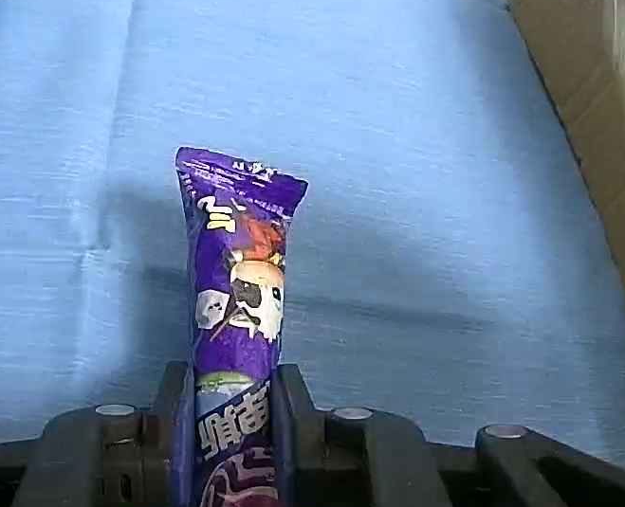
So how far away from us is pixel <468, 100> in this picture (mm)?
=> 331 millimeters
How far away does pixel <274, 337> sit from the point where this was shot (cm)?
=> 16.4 centimeters
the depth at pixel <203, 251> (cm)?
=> 17.0 centimeters
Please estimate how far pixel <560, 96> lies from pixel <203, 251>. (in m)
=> 0.260 meters
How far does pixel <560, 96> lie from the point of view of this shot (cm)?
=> 35.7 centimeters
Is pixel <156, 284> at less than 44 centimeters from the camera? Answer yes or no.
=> Yes
